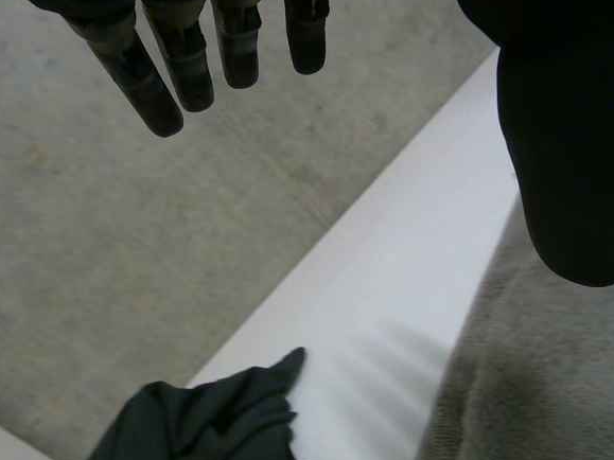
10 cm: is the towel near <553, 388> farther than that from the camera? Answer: yep
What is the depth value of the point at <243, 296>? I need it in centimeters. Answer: 73.8 cm
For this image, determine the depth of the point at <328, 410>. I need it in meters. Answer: 0.376 m
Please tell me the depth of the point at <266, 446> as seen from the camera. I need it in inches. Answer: 13.9 in
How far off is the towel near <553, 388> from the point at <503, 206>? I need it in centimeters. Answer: 25.9 cm
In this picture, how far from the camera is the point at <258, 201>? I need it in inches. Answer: 28.7 in
